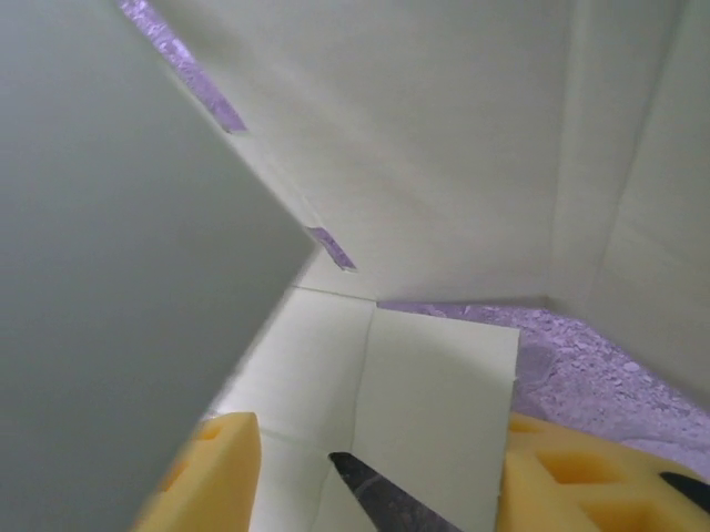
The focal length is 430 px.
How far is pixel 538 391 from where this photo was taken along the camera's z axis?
11.3 centimetres

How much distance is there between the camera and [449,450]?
3.27 inches

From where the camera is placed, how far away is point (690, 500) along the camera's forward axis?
0.057m

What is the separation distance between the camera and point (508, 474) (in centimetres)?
6.6

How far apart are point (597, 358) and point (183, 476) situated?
0.329 feet

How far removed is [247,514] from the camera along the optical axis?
0.084 m

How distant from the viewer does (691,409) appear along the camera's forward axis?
3.97 inches

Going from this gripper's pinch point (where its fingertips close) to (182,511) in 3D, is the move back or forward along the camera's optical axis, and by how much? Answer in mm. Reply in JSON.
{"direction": "back", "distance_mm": 36}

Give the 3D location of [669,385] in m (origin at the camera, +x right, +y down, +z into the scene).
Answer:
(0.076, 0.029, 0.104)

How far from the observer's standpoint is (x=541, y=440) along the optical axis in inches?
2.91

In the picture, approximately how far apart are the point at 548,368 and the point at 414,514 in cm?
5.2

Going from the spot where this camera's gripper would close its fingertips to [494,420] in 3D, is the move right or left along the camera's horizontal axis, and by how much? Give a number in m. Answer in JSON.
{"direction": "right", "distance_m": 0.025}

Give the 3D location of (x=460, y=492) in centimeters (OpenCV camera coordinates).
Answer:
(1.9, 4.2, 7.9)

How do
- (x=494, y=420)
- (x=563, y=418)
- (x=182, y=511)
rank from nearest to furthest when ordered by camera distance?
(x=182, y=511) → (x=494, y=420) → (x=563, y=418)

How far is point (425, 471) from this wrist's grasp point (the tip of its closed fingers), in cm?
1.6

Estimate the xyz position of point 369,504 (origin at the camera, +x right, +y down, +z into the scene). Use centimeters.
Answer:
(0.4, 6.5, 11.7)

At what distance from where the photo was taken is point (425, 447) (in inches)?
3.42

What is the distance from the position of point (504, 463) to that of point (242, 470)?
0.154ft

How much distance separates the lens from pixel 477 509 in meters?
0.077

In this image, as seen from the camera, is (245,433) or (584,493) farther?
(245,433)

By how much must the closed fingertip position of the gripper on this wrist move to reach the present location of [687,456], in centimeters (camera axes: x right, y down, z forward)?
(7.5, 0.8, 0.5)

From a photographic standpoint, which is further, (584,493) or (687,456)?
(687,456)

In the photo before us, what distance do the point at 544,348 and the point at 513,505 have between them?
6.0 cm

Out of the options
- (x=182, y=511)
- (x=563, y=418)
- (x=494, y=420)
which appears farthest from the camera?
(x=563, y=418)

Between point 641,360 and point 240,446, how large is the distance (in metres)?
0.095

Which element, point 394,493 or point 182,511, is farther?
point 394,493
